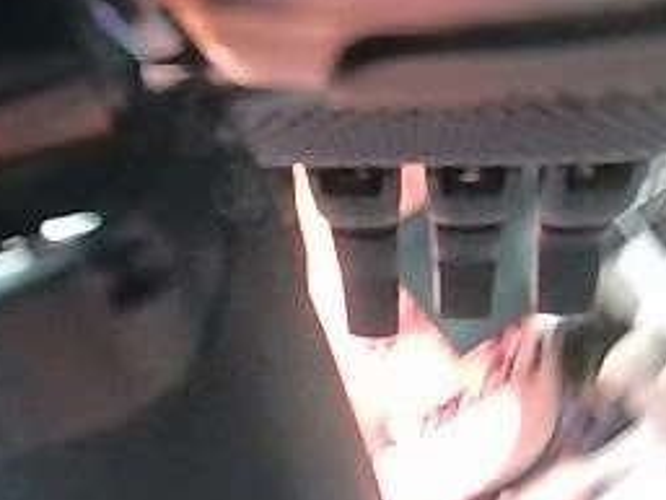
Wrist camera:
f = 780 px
Is the spot at pixel (136, 294) nearer than 100 millimeters to the camera or not? (yes/no)
Yes.
Depth to the spot at pixel (402, 156), please.
Roughly 81 millimeters.
What's the z-distance of the spot at pixel (283, 151) from the camera?
Roughly 78 millimeters.
Can you estimate how far the spot at pixel (91, 483) is from the spot at pixel (86, 247)?
Roughly 24 millimeters.
